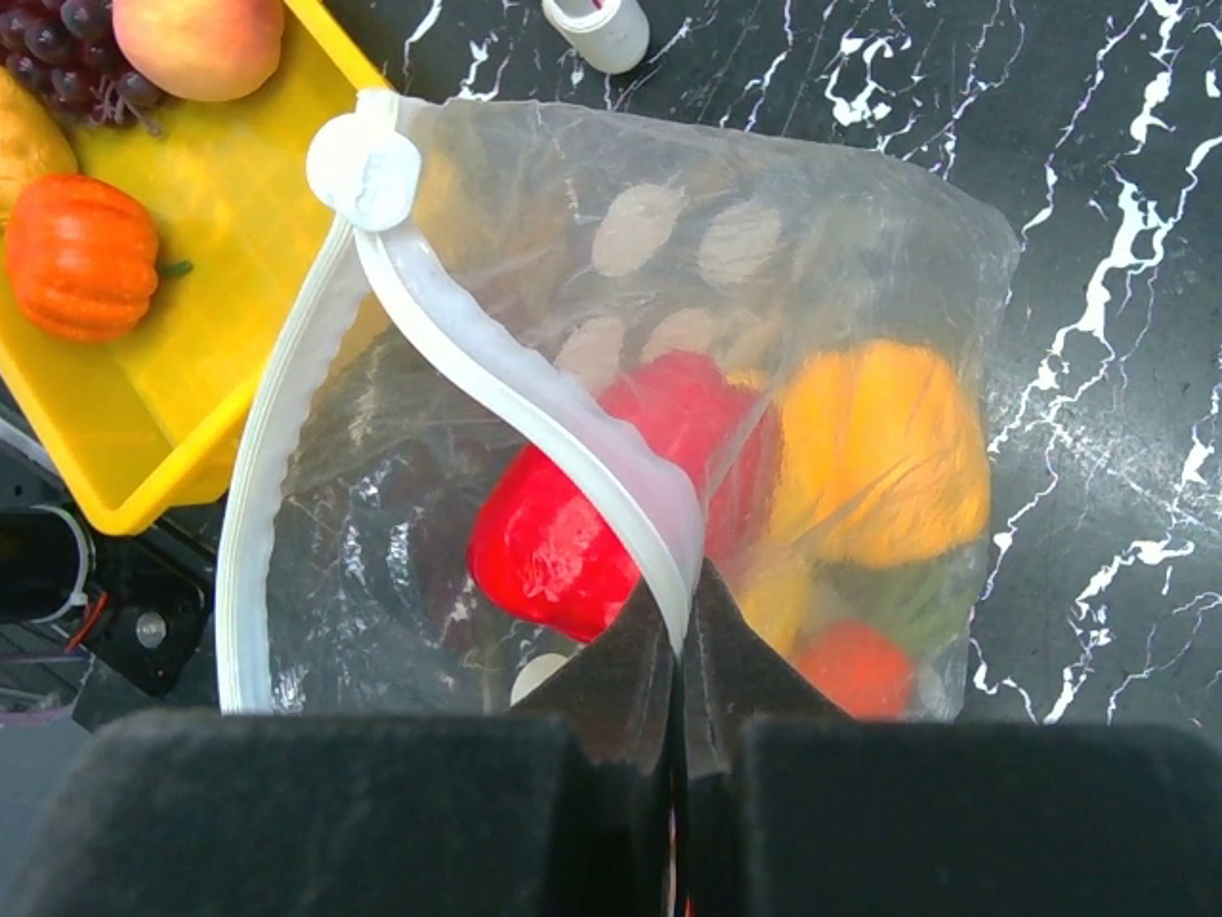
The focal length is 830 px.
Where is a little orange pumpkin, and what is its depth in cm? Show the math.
Location: (79, 234)
Edges: (81, 176), (81, 341)
Span in the image = 341 - 176 = 165 px
Real span: about 8.2 cm
Depth = focal length * real span / span in the image = 830 * 8.2 / 165 = 41.2 cm
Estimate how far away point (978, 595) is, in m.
0.345
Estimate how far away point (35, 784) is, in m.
0.477
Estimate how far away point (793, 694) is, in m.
0.088
